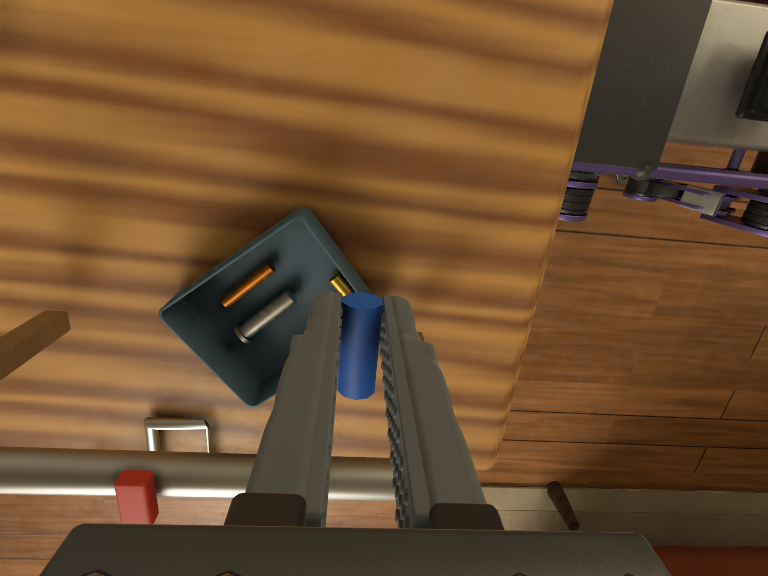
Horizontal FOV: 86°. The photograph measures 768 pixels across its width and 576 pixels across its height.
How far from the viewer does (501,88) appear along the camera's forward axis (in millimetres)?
353

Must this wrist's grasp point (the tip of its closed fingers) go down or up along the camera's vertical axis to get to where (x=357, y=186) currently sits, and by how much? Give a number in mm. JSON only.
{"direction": "up", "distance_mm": 103}

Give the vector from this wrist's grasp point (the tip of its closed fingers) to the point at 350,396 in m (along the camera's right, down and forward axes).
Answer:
(-0.004, 0.033, -0.003)

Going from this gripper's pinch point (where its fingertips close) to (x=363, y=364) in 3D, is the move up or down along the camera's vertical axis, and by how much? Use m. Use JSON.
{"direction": "down", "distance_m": 0.020}

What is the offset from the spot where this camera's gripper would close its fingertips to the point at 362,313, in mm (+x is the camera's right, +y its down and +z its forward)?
(2, -1, -17)

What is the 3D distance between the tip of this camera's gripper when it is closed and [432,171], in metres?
0.244

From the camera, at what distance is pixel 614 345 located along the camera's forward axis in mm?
1481

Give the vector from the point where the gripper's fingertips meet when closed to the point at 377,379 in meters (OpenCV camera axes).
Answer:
(0.002, 0.091, 0.288)

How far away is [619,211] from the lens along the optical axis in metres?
1.295

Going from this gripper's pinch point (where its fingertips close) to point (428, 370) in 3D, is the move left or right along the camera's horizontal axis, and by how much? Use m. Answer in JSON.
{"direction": "right", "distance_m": 0.022}

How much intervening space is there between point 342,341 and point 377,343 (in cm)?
1.4

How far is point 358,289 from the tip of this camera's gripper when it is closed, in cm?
20.2

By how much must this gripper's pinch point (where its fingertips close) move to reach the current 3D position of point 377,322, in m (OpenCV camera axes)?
(0.007, 0.003, -0.012)

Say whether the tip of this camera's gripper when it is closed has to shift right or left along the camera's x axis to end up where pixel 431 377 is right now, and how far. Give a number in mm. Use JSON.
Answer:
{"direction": "right", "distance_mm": 22}

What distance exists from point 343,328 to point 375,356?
0.017m

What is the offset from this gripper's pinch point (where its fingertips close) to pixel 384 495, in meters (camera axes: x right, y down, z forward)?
(0.010, 0.108, 0.067)

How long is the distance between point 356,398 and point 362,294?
42mm

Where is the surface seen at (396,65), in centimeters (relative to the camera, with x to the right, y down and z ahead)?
(1.0, -18.5, 34.2)

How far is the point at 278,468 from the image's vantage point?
78mm

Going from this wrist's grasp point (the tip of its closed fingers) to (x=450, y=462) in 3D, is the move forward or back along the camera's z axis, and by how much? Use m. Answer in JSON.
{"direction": "back", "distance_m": 0.084}
